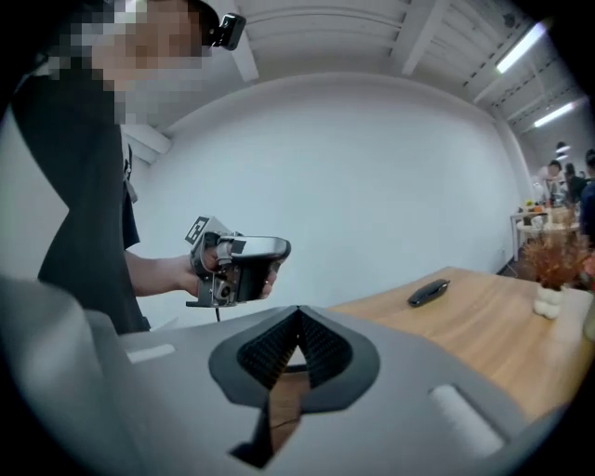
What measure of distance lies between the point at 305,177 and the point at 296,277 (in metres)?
0.581

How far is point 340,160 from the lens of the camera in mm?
774

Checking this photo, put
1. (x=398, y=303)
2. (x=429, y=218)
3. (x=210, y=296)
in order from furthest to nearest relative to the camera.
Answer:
(x=429, y=218) > (x=398, y=303) > (x=210, y=296)

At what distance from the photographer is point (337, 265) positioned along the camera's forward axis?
0.748 metres

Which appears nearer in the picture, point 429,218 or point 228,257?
point 228,257

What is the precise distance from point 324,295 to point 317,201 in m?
0.530

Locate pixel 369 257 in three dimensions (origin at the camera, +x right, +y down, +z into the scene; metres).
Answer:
(0.398, 0.122, 0.733)

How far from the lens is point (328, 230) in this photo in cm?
76.1

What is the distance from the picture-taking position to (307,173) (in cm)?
78.9

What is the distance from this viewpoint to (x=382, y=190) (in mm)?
741

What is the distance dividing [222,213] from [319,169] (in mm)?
662

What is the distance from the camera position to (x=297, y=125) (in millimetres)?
818

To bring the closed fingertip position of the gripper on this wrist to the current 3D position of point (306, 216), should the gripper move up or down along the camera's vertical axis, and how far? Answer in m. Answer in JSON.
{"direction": "up", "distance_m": 0.165}

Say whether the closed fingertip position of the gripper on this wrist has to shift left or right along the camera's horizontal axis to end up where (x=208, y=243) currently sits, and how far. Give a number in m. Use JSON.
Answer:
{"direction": "left", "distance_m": 0.134}

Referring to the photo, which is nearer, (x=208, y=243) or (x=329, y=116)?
(x=208, y=243)

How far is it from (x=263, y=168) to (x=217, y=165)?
0.372 metres

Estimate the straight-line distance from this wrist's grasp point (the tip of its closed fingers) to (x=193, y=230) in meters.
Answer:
0.221

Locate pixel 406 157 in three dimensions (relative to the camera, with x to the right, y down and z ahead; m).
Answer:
(0.727, -0.528, 0.732)

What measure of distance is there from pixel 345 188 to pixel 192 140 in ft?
4.323

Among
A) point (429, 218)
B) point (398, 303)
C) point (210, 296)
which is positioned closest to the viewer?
point (210, 296)

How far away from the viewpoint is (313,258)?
0.761 m

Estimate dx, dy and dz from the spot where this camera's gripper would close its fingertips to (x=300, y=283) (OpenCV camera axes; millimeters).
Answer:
(21, 209, 654)

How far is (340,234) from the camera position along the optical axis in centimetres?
75.3

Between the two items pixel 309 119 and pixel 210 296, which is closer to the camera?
pixel 210 296

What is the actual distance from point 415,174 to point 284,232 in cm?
92.9

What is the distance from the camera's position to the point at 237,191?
0.832m

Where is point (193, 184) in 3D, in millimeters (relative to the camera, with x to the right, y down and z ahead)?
(-782, -387, 877)
